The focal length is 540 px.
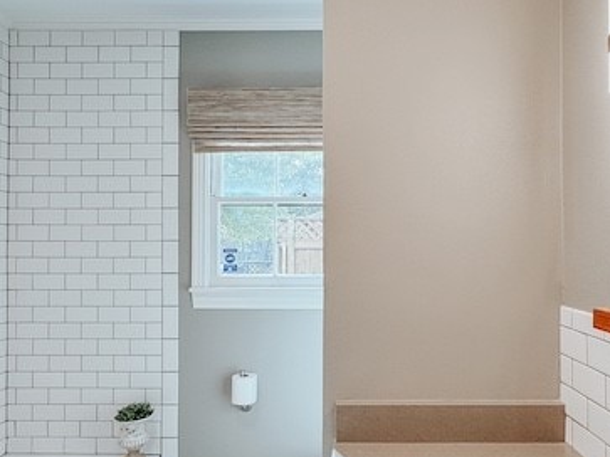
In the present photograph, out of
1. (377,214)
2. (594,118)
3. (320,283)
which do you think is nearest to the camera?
(594,118)

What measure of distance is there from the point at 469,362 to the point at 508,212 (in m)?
0.41

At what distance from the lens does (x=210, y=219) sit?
2980 millimetres

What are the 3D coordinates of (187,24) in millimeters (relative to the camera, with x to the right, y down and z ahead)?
(-591, -1047, 3061)

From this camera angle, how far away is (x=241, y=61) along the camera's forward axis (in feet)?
9.99

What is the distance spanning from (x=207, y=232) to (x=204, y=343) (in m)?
0.59

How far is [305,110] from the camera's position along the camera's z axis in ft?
9.51

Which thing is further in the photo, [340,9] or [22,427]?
[22,427]

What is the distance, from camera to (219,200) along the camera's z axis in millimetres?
3004

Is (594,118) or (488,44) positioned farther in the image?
(488,44)

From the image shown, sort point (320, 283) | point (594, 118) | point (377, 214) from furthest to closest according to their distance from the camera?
point (320, 283) > point (377, 214) > point (594, 118)

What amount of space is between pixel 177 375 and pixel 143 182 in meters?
1.03

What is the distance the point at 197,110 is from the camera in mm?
2963

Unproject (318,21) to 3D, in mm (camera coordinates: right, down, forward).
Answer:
(89, -1073, 2979)

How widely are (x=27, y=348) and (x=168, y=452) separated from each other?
93 centimetres

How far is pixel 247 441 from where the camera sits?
9.18 ft

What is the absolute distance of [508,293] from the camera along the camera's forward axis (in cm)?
134

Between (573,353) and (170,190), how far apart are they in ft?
7.47

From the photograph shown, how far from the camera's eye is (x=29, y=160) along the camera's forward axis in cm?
311

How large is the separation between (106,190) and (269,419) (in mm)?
1480

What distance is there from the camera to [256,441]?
9.17 feet

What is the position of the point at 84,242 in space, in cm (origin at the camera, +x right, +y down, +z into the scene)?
(-114, 9, 303)

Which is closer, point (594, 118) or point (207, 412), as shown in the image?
point (594, 118)
